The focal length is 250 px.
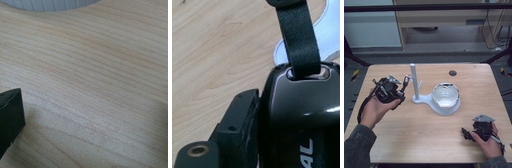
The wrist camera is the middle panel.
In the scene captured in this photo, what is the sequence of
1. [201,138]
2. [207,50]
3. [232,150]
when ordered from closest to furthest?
[232,150] < [201,138] < [207,50]

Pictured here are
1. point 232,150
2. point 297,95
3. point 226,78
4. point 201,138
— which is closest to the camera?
point 232,150

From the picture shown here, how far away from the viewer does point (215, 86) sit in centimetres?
31.0

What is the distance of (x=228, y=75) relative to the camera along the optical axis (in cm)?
31.1

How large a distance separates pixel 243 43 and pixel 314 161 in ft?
0.823

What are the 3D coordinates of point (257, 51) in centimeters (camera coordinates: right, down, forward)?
(0.2, -4.1, 31.4)

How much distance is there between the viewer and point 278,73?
0.102 m

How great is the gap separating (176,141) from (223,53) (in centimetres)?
12.1

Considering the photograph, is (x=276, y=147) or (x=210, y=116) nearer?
(x=276, y=147)

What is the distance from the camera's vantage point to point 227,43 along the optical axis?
0.328 meters

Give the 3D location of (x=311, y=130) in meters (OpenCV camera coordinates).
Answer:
(0.021, 0.017, 0.089)

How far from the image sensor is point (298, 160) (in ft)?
0.294

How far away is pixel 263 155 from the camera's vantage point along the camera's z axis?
0.094 metres

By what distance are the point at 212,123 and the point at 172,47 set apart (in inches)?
4.84

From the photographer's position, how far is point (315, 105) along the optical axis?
9.1cm

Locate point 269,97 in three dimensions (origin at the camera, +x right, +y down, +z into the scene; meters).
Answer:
(0.006, 0.005, 0.096)

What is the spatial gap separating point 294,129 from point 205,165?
1.47 inches

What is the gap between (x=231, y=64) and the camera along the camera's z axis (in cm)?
31.6

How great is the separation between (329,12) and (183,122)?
0.725ft

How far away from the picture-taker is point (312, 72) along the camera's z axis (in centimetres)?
9.9

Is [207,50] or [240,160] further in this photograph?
[207,50]

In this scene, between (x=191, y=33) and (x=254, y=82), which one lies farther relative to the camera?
(x=191, y=33)

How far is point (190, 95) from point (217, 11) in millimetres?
123
